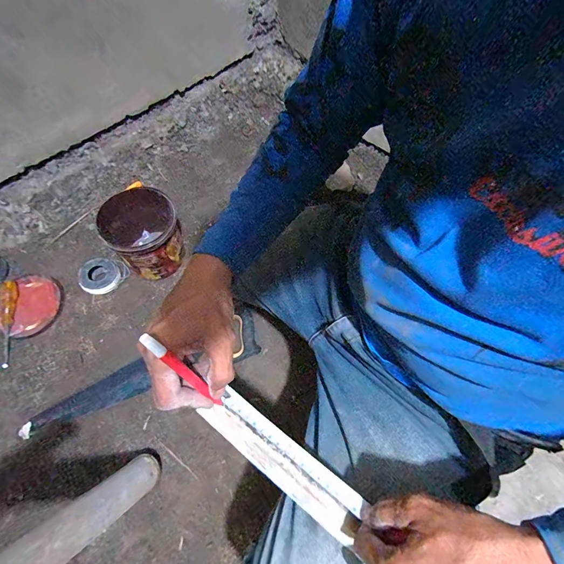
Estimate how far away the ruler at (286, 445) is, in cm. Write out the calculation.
Opposite edges: (224, 394), (362, 509)
Physical span ~ 18.0 cm
Apparent span = sqrt((362 - 224)**2 + (509 - 394)**2) = 180 px
Focal length ~ 320 px
Depth = focal length * physical span / apparent span = 320 * 18.0 / 180 = 32.0 cm
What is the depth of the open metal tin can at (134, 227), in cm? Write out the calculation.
Opposite edges: (110, 197), (179, 267)
Physical span ~ 23.0 cm
Apparent span = sqrt((179 - 110)**2 + (267 - 197)**2) = 98 px
Depth = focal length * physical span / apparent span = 320 * 23.0 / 98 = 75.1 cm
